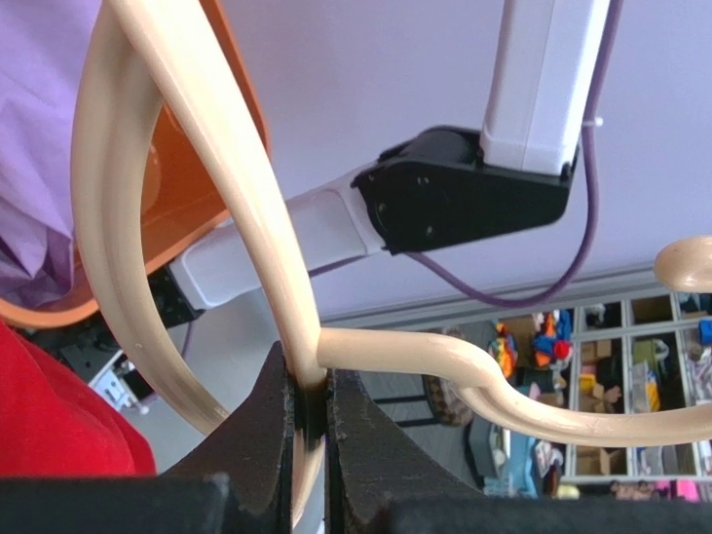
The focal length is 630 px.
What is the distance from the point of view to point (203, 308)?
539mm

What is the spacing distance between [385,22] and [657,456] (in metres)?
4.276

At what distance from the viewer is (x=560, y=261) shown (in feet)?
2.560

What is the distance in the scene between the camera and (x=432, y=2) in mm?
656

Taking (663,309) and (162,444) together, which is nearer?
(162,444)

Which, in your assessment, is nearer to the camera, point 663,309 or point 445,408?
point 445,408

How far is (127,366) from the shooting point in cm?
64.7

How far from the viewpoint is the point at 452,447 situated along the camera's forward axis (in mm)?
3667

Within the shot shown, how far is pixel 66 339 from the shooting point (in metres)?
0.576

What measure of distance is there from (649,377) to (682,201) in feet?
14.881

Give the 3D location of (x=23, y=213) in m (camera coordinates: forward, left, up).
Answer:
(0.395, 0.215, 0.034)

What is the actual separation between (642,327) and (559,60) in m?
5.216

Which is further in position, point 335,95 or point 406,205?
point 335,95

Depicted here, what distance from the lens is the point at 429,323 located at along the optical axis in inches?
34.22

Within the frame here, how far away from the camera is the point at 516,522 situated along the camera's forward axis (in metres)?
0.033

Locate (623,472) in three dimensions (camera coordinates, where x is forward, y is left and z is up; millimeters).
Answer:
(4176, -1728, -1333)

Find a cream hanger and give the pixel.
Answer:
(168, 93)

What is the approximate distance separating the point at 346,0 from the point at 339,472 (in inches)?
26.57
